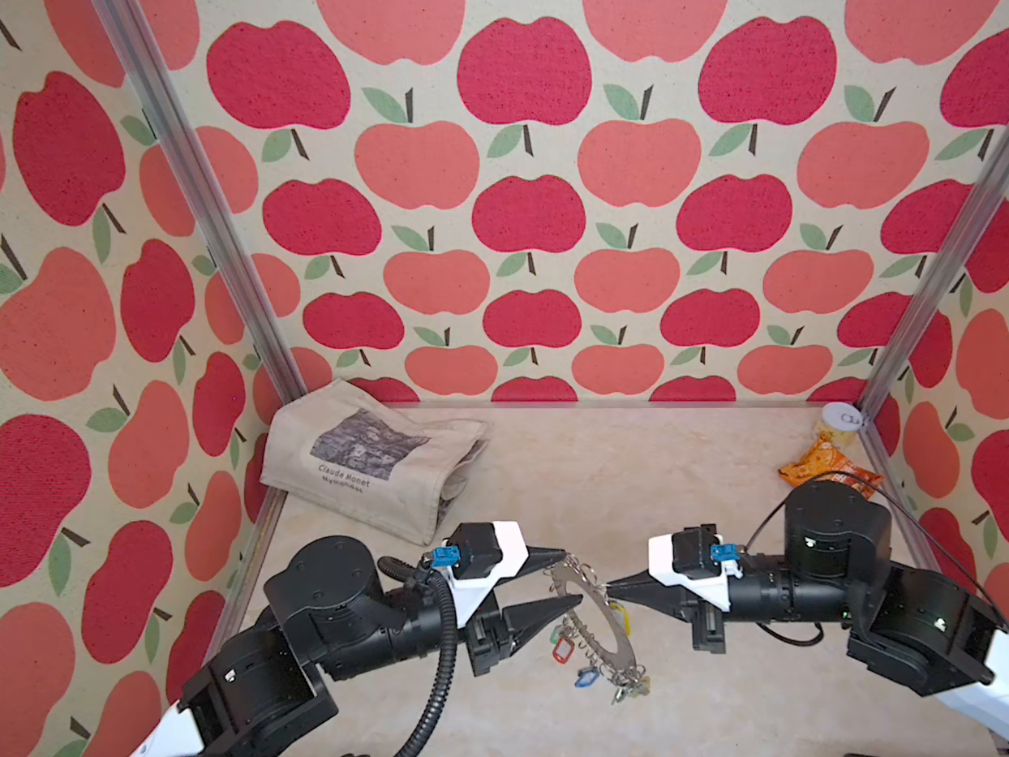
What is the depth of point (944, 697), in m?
0.441
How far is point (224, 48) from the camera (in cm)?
79.9
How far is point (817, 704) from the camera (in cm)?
85.2
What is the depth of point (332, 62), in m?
0.817
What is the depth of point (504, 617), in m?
0.454
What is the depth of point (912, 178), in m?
0.922
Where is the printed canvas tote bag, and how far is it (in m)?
(342, 449), 1.061 m
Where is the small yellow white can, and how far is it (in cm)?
(839, 419), 113.7 cm
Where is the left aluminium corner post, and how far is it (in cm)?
(121, 5), 73.5 cm
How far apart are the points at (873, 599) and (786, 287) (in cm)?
77.8
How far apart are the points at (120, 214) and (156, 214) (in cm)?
8.2
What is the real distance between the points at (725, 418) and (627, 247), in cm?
41.1
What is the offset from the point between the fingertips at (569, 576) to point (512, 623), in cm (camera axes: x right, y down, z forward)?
-4.6, 2.4, -6.3
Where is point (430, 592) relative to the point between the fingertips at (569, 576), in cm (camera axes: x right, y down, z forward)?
-11.1, 0.3, -4.9
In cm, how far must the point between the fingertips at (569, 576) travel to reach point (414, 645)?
14.1
